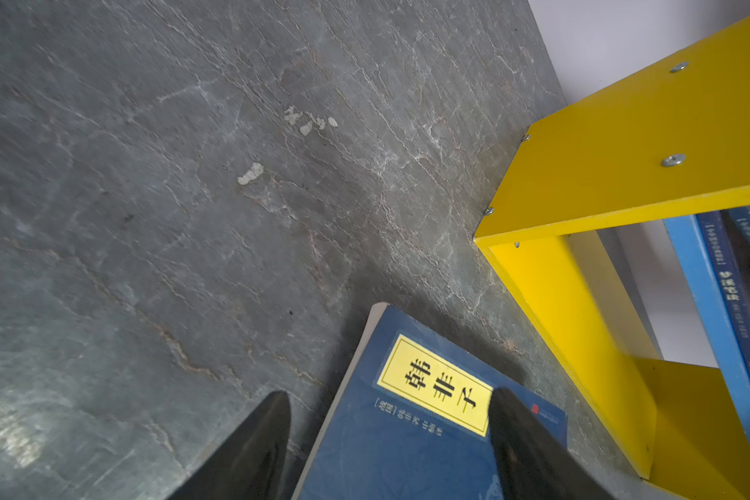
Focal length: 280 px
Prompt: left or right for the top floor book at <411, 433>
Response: Right

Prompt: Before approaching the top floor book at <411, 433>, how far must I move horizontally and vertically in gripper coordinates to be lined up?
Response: Right 0.7in, down 3.2in

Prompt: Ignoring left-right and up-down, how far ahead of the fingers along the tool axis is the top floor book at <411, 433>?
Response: 1.7in

